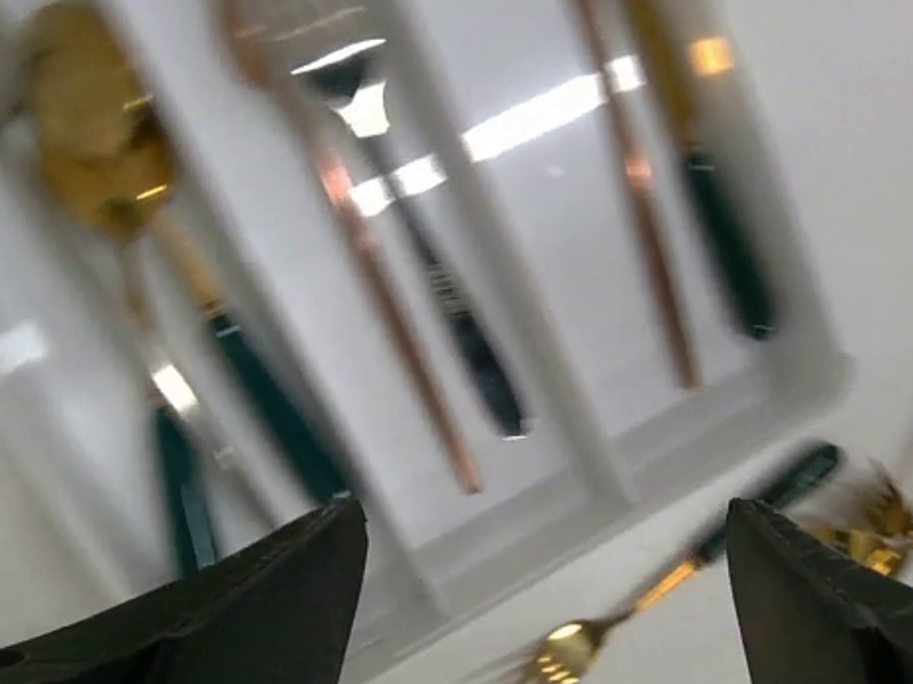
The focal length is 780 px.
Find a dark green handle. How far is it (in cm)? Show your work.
Pixel: (739, 266)
Edges: (696, 151), (765, 335)
Span in the image = √((765 − 696)² + (335 − 151)²) = 197 px
Real span ≈ 7.9 cm
Depth = focal length × real span ÷ span in the image = 780 × 7.9 ÷ 197 = 31.3 cm
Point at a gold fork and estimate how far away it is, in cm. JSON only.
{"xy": [572, 647], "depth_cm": 32.8}
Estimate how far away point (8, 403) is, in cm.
22.2
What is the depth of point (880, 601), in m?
0.091
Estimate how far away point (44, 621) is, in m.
0.262
